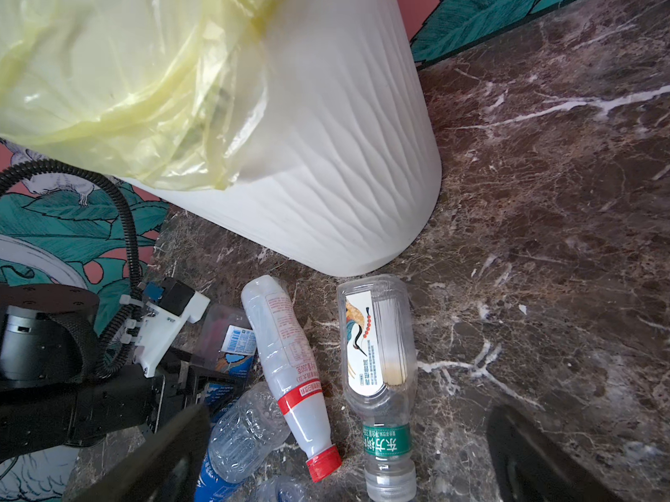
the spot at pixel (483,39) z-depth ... 14 inches
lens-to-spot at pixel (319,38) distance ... 6 inches
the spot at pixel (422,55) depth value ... 16 inches
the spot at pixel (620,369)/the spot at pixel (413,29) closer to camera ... the spot at pixel (620,369)
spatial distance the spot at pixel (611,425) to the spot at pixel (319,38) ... 11 inches
